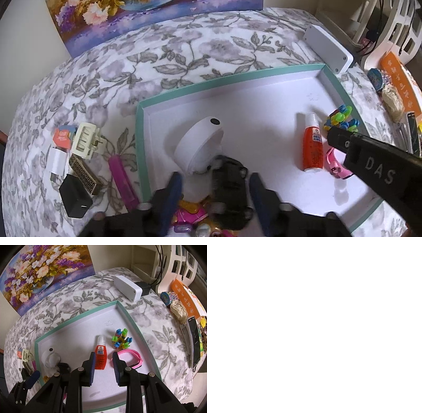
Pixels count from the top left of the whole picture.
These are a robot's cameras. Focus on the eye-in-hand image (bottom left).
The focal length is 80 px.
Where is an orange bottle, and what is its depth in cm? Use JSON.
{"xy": [101, 356], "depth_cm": 15.7}
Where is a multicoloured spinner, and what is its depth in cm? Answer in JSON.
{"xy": [121, 340], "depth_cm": 15.6}
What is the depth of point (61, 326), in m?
0.198
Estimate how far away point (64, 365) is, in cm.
17.2
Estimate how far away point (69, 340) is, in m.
0.201
